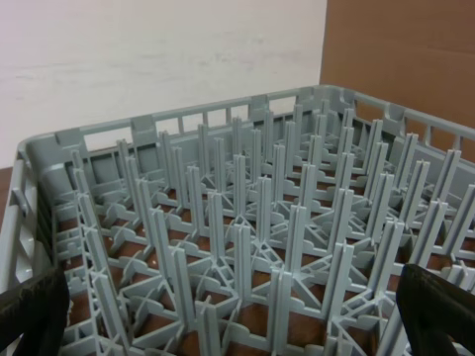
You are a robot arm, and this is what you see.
1. How much do the fingers need to go left or right to get in line with the grey rack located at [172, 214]?
Left: 7.8 centimeters
2. how much further forward from fingertips to the grey rack
26.9 centimeters
